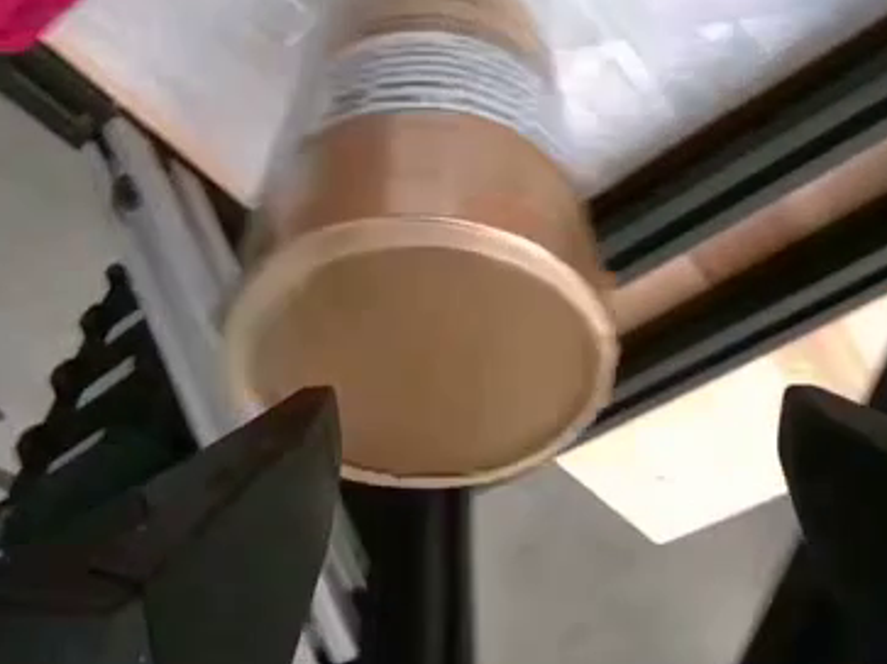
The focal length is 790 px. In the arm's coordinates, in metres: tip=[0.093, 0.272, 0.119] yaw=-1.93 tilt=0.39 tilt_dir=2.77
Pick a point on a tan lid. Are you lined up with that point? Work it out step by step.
Tan lid: at (421, 313)
Where the gripper would land: (563, 331)
Offset right in the image ≈ -0.022 m
Offset up in the image ≈ 0.004 m
Image right, in the arm's axes = (cos(yaw), sin(yaw)) = (cos(-1.93), sin(-1.93)) = (-0.352, -0.936)
Image up, in the arm's axes = (-sin(yaw), cos(yaw)) = (0.936, -0.352)
Move = offset right * image right + offset up * image up = -0.022 * (-0.352, -0.936) + 0.004 * (0.936, -0.352) = (0.011, 0.019) m
Goal = tip + move = (0.093, 0.272) + (0.011, 0.019) = (0.104, 0.291) m
Distance to move = sqrt(0.011^2 + 0.019^2) = 0.022 m
Lined up (within 0.02 m)? 0.022 >= 0.02, so no
